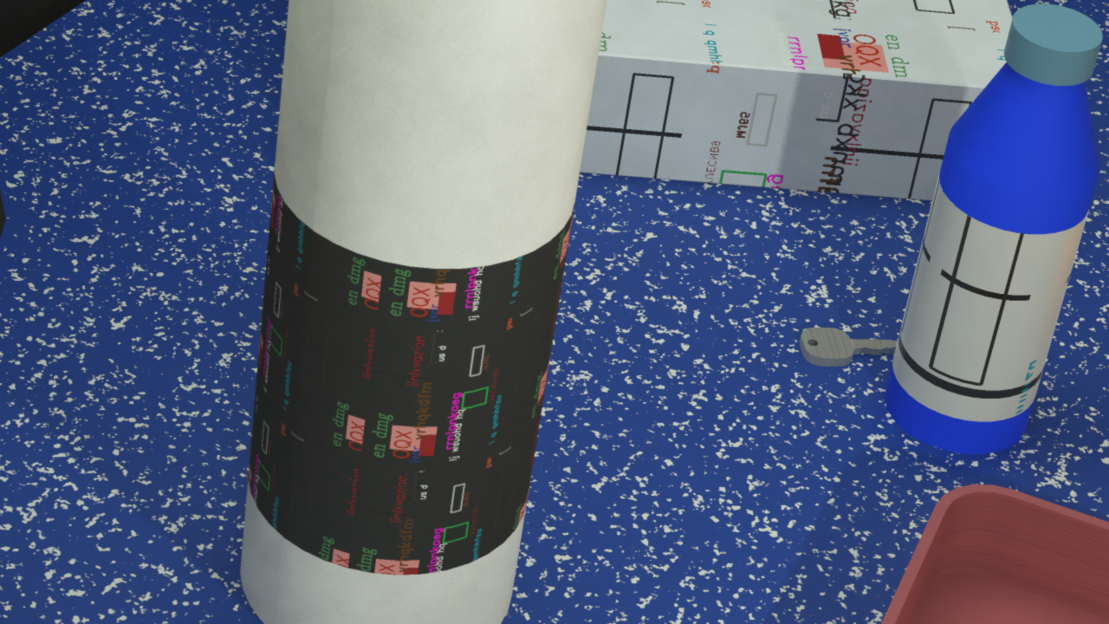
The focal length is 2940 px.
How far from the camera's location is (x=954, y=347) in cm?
101.3

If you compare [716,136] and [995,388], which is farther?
[716,136]

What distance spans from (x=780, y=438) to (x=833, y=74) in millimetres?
169

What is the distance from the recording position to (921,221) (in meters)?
1.152

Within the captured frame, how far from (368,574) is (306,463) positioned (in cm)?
4.1

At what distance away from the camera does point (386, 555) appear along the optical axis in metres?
0.883

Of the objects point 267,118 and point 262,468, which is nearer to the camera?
point 262,468

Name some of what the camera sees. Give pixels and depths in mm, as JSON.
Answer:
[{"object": "key", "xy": [839, 347], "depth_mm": 1072}]

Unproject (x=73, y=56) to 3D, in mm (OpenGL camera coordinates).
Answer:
(-192, 102, -1169)

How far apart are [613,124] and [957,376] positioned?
191 mm

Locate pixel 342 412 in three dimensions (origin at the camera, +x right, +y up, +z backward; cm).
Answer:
(-6.2, -2.9, -85.5)

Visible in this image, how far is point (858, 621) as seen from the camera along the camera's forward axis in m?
0.958

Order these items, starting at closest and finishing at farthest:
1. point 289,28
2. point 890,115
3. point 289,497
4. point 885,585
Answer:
point 289,28
point 289,497
point 885,585
point 890,115

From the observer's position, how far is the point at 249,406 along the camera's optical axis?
1.007 meters

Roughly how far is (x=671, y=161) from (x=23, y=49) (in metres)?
0.262

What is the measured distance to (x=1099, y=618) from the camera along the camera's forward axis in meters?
0.971

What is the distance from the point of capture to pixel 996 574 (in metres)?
0.978

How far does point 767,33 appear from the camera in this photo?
3.754 ft
